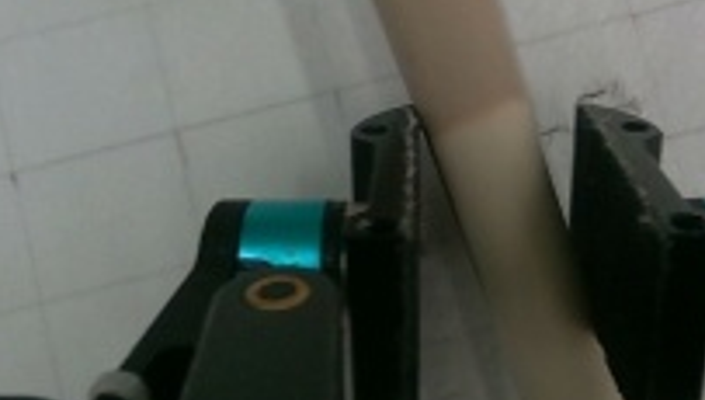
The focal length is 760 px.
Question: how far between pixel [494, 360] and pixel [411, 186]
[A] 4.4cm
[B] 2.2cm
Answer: [A] 4.4cm

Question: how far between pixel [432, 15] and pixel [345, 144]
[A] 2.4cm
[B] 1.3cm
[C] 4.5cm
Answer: [A] 2.4cm

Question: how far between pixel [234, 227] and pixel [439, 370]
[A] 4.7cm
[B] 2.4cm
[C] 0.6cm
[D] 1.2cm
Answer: [A] 4.7cm

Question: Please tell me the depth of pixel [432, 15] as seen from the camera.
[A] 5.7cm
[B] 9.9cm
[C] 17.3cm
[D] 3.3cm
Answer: [B] 9.9cm

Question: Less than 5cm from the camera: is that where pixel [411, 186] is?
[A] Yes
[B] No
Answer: [B] No

